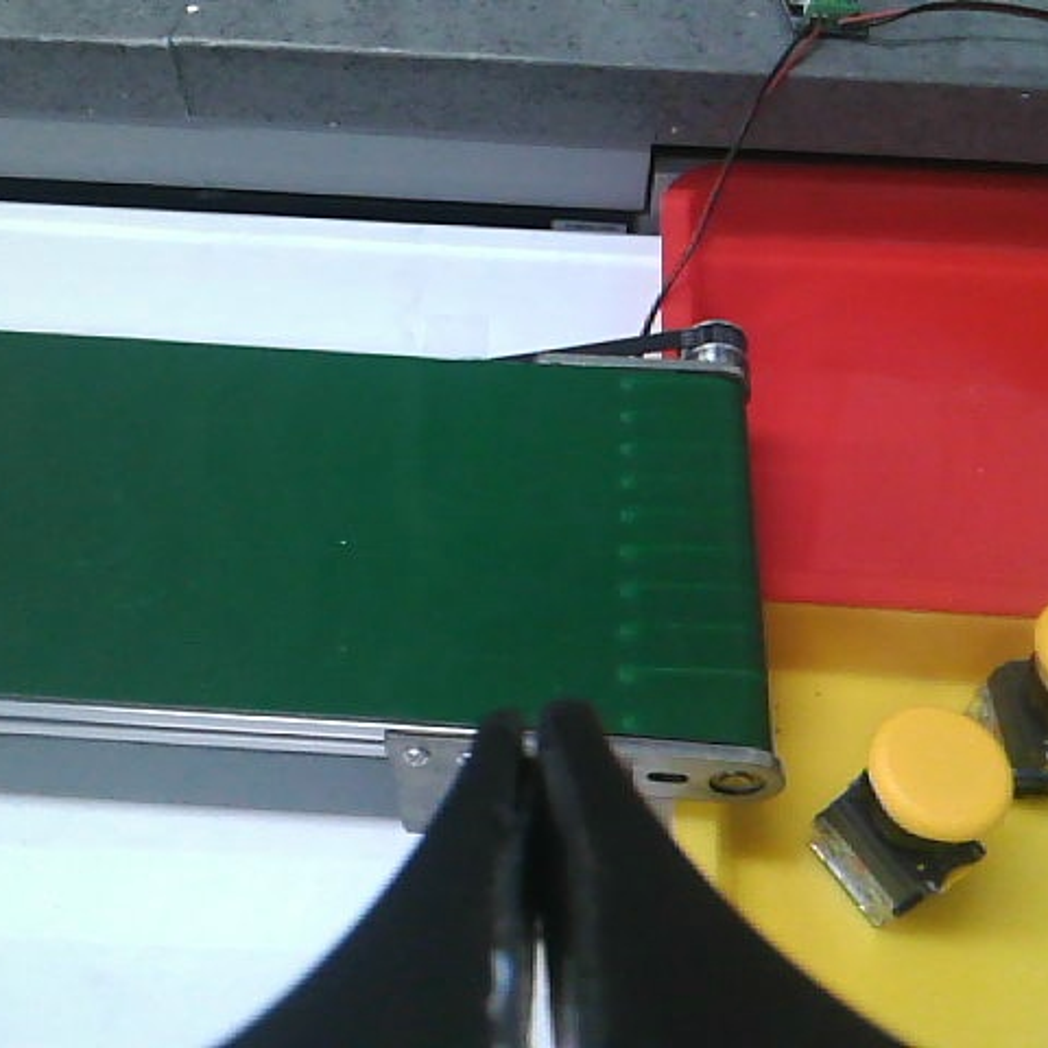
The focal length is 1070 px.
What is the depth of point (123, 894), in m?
0.351
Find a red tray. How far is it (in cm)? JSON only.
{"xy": [992, 354], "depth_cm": 50.2}
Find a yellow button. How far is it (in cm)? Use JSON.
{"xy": [937, 769], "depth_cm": 29.4}
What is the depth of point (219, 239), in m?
0.555
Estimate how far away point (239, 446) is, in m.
0.375
